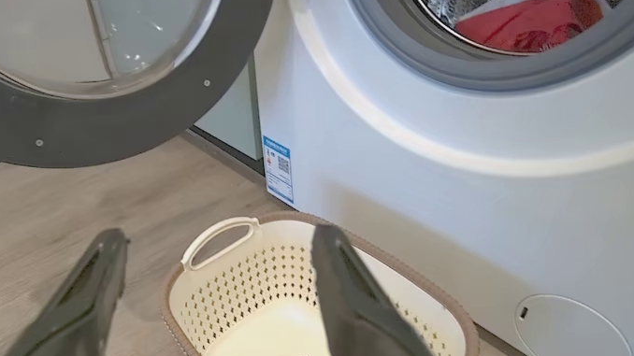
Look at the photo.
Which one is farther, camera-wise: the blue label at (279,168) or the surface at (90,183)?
The surface at (90,183) is farther.
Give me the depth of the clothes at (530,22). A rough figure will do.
The depth is 57 cm.
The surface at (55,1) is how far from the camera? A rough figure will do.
Maybe 40 cm.
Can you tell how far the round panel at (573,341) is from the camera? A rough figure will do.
Roughly 54 cm from the viewpoint.
